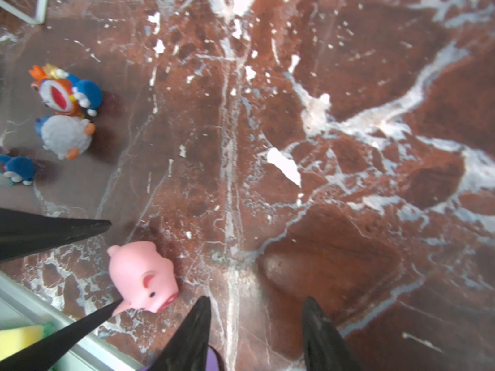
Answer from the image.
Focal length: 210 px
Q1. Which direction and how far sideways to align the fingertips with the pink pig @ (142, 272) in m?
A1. Left by 0.065m

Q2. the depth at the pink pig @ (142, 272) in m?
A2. ~0.125m

